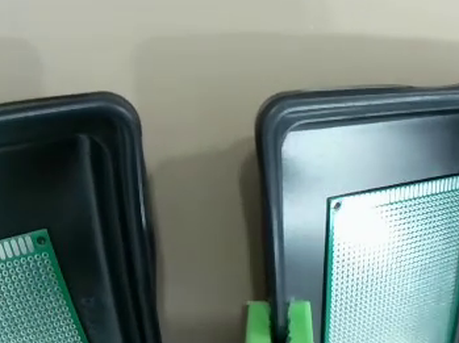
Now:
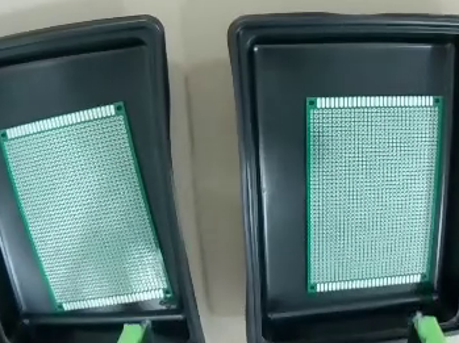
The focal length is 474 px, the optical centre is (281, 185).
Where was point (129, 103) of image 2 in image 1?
[59, 230]
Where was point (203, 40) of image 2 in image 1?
[179, 117]
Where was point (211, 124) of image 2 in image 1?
[193, 248]
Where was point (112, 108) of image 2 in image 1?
[29, 241]
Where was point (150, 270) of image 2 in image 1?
out of view
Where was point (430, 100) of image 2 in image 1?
out of view
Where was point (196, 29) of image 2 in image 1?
[168, 99]
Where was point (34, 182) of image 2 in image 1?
out of view
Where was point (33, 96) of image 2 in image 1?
out of view
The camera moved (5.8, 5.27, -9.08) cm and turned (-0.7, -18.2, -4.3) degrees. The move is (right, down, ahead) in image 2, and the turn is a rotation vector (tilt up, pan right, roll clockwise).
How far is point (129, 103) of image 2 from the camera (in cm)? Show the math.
Match in image 1: (59, 230)
Lens distortion: too large to triangulate
Depth ≈ 24.1 cm
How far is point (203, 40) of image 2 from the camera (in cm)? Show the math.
Match in image 1: (179, 117)
Lens distortion: too large to triangulate
Depth ≈ 23.9 cm
